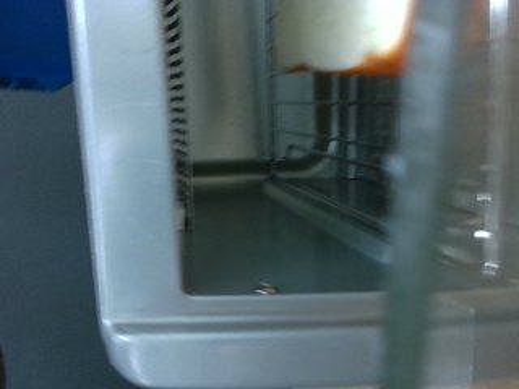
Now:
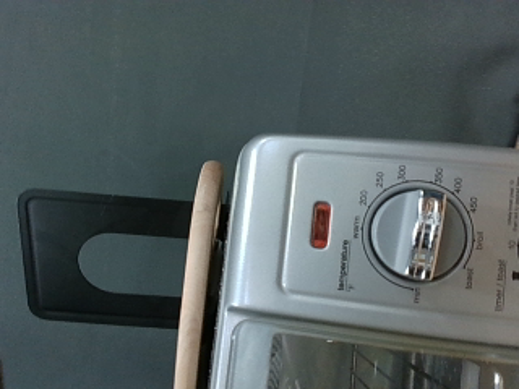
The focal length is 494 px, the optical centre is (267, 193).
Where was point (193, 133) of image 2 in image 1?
out of view
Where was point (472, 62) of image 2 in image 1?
out of view
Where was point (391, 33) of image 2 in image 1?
out of view
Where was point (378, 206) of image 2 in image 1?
out of view
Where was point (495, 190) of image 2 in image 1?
out of view
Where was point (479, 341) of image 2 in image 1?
out of view
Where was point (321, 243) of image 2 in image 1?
out of view
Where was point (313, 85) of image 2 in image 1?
out of view
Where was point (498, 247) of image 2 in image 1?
out of view
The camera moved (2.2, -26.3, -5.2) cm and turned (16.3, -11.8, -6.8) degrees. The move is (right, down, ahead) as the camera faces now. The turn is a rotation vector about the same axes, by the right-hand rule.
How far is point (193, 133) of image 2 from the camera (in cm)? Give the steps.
Match in image 1: out of view, so can't triangulate
Depth by eye ≈ 47.4 cm
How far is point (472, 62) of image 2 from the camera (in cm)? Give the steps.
Match in image 1: out of view, so can't triangulate
Depth by eye ≈ 45.1 cm
